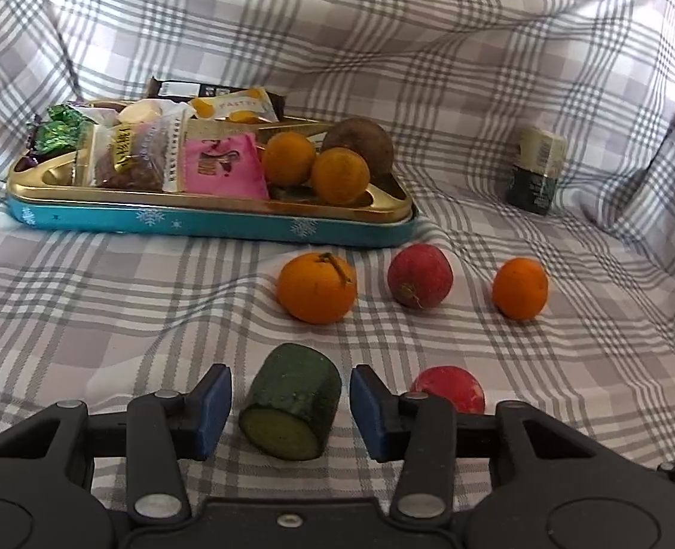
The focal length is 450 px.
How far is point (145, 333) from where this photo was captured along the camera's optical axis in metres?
0.205

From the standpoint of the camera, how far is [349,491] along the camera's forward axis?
166 millimetres

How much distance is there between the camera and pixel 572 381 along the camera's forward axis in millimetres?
252

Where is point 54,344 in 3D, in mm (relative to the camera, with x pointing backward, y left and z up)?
(-182, 136, -35)

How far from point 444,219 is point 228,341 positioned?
24.6 centimetres

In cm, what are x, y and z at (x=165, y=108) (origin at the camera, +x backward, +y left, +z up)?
(-34.3, 14.5, 14.3)

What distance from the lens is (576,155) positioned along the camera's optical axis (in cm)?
47.7

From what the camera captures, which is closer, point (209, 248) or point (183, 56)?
point (209, 248)

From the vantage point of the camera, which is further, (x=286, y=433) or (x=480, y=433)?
(x=286, y=433)

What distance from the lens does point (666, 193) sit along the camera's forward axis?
43.9 centimetres

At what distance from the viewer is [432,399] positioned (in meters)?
0.100

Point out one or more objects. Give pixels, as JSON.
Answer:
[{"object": "brown fruit", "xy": [362, 144]}]

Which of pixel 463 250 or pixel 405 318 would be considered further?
pixel 463 250

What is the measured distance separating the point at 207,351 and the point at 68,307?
84 mm

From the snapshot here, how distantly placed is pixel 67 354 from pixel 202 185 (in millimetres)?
143

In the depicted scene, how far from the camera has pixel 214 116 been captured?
38.0cm

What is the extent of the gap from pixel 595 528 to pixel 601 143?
1.770 ft

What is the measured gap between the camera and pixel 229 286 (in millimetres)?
242
